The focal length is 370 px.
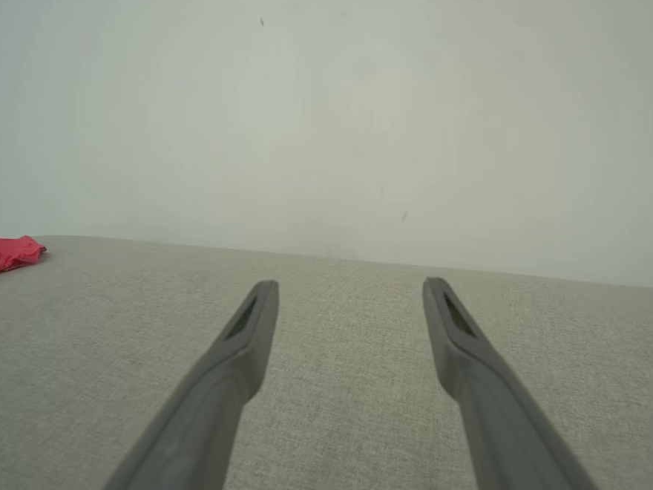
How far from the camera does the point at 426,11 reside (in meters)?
0.415

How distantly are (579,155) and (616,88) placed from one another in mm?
74

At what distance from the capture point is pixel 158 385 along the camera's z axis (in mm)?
223

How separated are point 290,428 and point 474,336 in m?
0.137

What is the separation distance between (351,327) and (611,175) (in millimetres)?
369

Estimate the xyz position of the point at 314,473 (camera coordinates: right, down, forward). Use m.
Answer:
(-0.006, 0.106, 0.160)

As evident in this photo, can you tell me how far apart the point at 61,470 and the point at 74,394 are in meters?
0.054

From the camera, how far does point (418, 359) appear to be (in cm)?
22.0

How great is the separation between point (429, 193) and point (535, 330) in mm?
276

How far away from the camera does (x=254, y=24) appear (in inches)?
19.34

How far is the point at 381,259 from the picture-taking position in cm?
53.7

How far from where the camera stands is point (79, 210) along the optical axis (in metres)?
0.729

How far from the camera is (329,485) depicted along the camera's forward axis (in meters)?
0.153

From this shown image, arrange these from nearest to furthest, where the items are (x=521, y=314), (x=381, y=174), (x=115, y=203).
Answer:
(x=521, y=314) → (x=381, y=174) → (x=115, y=203)

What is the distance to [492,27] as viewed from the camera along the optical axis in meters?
0.395

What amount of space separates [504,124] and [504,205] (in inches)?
3.83

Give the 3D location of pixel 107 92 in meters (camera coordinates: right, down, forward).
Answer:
(-0.336, -0.233, 0.611)

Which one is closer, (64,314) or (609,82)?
(64,314)

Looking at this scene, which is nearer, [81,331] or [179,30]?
[81,331]

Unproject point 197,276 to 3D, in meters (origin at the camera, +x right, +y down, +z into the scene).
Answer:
(-0.123, 0.031, 0.362)

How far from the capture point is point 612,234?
41.3cm

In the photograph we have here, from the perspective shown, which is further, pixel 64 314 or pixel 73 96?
pixel 73 96

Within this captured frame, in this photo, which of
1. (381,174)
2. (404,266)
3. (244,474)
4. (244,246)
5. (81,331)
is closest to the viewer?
(244,474)
